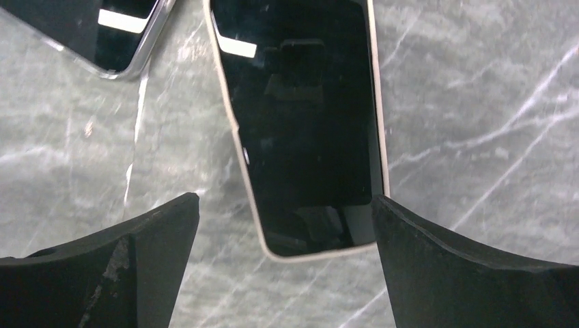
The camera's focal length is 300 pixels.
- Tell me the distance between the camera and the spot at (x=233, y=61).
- 5.8 inches
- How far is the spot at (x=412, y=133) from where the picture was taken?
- 6.4 inches
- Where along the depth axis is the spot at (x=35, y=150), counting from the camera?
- 6.4 inches
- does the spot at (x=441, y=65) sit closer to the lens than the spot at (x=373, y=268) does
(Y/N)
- Y
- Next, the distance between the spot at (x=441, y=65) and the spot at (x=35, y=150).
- 8.9 inches
